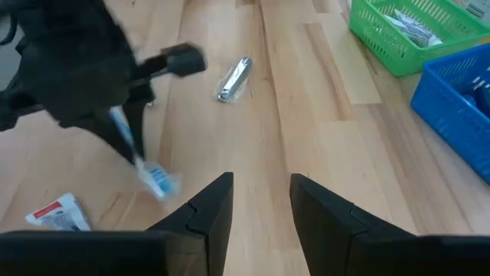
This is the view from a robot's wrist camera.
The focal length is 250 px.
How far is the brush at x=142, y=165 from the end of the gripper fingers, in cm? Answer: 18.1
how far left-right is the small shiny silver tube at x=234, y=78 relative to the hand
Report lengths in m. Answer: left 0.022
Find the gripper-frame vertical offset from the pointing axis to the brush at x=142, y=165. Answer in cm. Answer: down 5.7
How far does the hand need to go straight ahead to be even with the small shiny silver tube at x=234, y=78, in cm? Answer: 23.0
